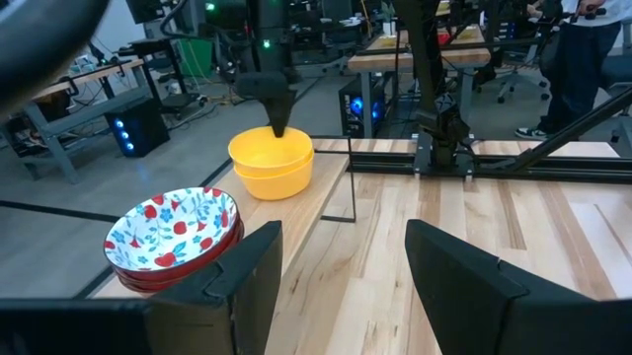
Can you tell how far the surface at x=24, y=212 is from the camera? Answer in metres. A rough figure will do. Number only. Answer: 2.6
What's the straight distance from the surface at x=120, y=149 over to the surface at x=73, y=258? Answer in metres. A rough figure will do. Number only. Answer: 1.7
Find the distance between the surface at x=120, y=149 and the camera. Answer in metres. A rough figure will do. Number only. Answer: 3.3
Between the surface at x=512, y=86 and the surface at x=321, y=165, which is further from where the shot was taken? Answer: surface at x=512, y=86
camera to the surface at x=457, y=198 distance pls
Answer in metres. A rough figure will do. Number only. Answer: 0.6
